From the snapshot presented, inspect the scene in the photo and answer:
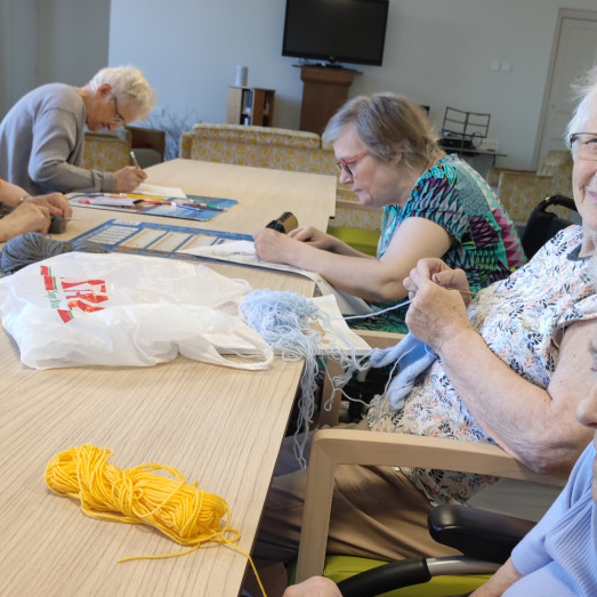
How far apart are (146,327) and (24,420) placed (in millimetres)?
307

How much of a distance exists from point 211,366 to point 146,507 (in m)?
0.52

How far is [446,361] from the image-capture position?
150cm

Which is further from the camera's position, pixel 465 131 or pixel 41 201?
pixel 465 131

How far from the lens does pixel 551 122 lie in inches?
384

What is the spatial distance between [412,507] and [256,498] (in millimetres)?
646

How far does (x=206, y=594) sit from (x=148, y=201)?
2.31 metres

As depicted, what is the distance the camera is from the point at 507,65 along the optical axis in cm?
945

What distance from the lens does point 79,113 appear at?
11.7ft

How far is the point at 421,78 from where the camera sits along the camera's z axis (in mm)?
9545

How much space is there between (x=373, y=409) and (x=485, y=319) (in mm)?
360

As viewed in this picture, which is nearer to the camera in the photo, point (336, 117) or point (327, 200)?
point (336, 117)

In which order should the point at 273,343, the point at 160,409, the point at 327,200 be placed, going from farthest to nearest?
the point at 327,200
the point at 273,343
the point at 160,409

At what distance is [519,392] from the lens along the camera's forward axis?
134 cm

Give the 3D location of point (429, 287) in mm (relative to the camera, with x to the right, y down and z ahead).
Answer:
(257, -22, 1591)

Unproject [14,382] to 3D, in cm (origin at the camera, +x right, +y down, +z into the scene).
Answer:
(-42, 12, 119)

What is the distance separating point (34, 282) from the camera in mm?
1469

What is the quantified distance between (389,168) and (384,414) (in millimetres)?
824

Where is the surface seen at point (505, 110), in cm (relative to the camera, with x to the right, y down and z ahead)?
(240, -218, 956)

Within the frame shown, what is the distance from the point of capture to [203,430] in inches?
43.1

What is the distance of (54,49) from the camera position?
32.8 feet

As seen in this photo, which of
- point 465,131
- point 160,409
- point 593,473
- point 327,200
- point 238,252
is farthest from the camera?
point 465,131
